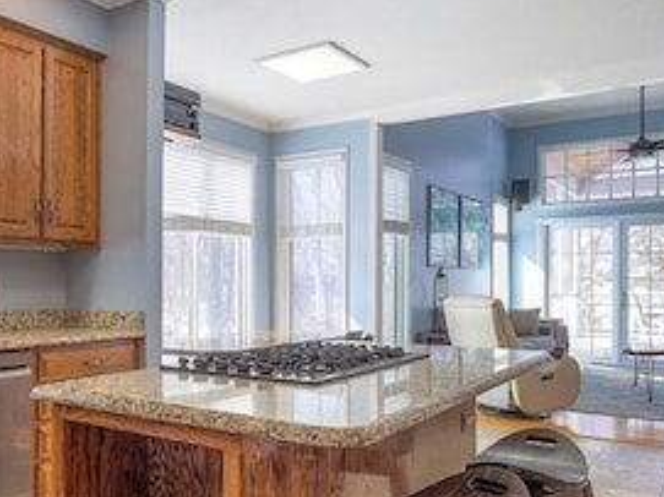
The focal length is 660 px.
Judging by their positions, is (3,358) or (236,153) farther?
(236,153)

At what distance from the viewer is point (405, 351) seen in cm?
228

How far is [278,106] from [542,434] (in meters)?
4.06

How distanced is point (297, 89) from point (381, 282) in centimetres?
178

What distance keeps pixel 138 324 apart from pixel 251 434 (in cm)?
214

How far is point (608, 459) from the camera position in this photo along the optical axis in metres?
4.35

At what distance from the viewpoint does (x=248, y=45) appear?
4136mm

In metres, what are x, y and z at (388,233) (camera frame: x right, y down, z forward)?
(0.51, -0.13, 6.60)

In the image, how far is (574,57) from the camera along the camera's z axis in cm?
458

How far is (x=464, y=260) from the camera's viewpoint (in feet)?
26.5

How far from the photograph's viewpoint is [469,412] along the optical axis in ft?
7.66

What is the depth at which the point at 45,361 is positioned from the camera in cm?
276

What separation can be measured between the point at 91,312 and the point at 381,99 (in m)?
3.11

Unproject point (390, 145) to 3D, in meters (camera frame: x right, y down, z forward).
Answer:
(0.54, -1.01, 6.73)

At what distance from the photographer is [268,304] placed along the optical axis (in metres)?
6.05

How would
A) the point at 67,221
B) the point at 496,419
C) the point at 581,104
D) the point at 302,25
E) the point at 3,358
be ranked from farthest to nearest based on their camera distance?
the point at 581,104
the point at 496,419
the point at 302,25
the point at 67,221
the point at 3,358

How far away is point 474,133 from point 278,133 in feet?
10.6

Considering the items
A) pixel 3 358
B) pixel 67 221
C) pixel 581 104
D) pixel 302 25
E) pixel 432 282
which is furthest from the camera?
pixel 581 104

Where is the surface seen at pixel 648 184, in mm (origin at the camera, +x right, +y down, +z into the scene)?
(3930, -780, 8894)

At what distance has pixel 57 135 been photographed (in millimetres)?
3183

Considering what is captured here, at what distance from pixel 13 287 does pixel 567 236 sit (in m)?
7.83

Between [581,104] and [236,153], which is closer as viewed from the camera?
[236,153]
